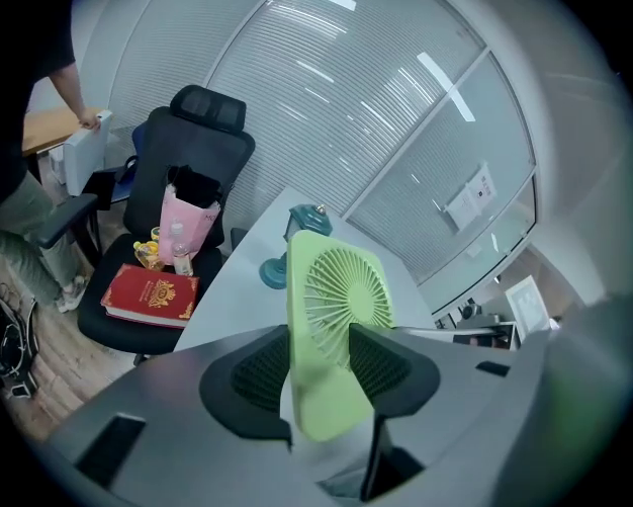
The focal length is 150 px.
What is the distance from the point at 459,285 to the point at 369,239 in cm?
164.9

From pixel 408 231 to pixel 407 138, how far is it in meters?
0.617

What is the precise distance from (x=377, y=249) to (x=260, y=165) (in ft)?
2.780

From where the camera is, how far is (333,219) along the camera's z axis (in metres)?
0.823

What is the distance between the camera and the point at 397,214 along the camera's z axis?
3.036ft

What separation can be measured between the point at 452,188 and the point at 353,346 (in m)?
1.245

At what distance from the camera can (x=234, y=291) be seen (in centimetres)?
25.3

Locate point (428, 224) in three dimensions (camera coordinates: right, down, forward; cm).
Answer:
(82.0, -21.6, 96.2)

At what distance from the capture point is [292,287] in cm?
10.1

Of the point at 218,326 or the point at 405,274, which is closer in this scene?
the point at 218,326

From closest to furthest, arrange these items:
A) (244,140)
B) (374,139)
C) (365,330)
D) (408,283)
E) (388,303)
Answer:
1. (365,330)
2. (388,303)
3. (244,140)
4. (374,139)
5. (408,283)

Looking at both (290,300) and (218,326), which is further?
(218,326)

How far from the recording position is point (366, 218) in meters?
0.951

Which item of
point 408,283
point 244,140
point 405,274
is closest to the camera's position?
point 244,140

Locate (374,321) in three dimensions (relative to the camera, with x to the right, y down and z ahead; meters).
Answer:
(0.050, 0.059, 0.120)

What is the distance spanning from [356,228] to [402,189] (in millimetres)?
386

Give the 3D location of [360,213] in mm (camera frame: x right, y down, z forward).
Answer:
(279, -258, 931)

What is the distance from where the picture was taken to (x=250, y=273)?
30.0cm

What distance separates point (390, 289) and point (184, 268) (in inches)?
32.50

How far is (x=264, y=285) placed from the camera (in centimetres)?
30.1

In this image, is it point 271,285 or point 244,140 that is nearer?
point 271,285

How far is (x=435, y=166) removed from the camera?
0.718 meters

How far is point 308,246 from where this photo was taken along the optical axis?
0.116 m
